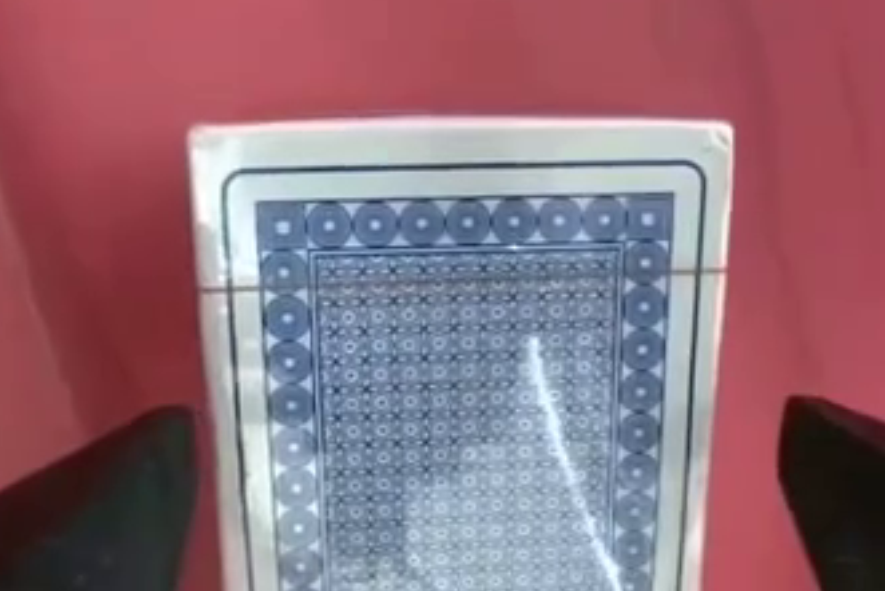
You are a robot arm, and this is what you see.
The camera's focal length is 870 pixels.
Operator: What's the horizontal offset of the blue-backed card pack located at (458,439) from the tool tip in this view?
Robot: Left 7 mm.
